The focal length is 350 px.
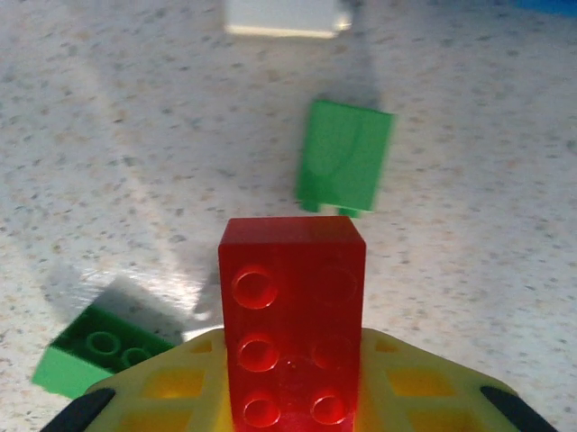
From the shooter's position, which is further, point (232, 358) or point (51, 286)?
point (51, 286)

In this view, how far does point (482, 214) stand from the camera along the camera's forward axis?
159 millimetres

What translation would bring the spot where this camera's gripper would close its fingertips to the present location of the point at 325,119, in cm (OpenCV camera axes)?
(1.2, -7.2, 3.7)

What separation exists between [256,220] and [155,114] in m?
0.081

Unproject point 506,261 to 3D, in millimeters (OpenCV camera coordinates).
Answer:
(102, 20, 165)

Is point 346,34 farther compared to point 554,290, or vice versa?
point 554,290

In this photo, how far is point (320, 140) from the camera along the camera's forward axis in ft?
0.432

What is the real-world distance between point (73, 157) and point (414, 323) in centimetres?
17.0

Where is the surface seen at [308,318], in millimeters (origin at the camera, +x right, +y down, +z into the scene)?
(4, 22, 78)

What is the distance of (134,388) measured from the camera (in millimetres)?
63

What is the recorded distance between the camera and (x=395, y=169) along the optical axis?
5.96 inches

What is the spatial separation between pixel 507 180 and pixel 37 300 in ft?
0.716

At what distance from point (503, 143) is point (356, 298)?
118 millimetres

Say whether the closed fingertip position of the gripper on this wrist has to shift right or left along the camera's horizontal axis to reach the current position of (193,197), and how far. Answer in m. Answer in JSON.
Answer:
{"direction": "left", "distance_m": 0.042}

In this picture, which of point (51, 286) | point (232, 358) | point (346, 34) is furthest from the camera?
point (51, 286)

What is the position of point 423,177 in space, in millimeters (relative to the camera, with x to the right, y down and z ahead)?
(58, -18, 153)

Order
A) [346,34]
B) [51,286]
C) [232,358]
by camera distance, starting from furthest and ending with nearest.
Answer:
[51,286] > [346,34] > [232,358]

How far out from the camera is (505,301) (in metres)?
0.171

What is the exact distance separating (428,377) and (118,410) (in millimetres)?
57

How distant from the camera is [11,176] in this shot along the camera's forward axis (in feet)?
0.474

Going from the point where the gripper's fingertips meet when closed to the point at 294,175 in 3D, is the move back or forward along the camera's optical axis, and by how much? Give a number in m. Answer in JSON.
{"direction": "forward", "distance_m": 0.057}

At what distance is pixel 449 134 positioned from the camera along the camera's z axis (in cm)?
14.9

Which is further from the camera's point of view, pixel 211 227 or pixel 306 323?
pixel 211 227

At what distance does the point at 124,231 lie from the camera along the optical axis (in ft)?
0.502

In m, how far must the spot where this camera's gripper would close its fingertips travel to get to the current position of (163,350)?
0.097

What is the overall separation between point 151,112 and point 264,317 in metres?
0.103

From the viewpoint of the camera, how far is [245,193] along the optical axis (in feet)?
0.495
